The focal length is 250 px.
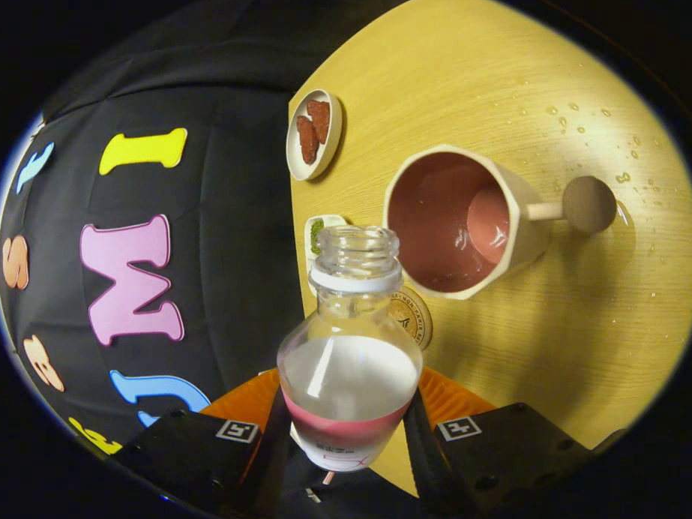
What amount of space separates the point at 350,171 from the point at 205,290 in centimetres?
49.4

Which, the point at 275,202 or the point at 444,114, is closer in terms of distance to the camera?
the point at 444,114

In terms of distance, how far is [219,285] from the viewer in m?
0.583

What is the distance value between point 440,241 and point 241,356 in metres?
0.634

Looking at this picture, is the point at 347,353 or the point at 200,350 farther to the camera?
the point at 200,350

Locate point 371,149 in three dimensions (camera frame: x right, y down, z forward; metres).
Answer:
(0.034, -0.171, 0.302)

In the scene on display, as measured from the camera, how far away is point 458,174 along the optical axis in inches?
5.20

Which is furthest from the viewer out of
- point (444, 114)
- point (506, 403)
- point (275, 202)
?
point (275, 202)

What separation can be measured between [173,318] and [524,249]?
70.3 centimetres

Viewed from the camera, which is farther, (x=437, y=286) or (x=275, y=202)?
(x=275, y=202)

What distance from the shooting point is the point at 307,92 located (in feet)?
1.462

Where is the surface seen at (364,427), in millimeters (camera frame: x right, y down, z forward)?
(7, 80, 79)

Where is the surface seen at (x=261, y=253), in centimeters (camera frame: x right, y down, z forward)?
(-23.3, -1.9, 64.7)

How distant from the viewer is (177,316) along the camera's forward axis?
1.698 feet

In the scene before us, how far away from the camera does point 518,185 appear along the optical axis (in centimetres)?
8.6

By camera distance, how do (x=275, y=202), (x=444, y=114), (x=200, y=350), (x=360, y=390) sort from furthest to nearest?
(x=275, y=202) → (x=200, y=350) → (x=444, y=114) → (x=360, y=390)

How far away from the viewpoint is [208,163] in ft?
1.969

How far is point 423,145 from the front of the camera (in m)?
0.227

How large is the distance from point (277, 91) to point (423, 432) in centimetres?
113.0

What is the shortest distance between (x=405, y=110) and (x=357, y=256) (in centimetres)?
26.2

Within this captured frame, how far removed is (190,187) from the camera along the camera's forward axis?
1.872 ft

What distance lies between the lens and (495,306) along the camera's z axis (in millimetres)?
179

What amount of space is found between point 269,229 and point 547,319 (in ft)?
2.183
